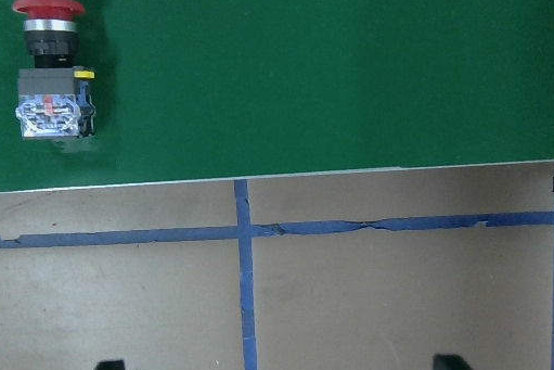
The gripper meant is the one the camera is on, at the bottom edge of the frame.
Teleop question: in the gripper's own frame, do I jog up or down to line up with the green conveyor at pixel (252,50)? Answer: up
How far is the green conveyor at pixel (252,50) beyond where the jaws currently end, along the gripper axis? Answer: roughly 6.2 in
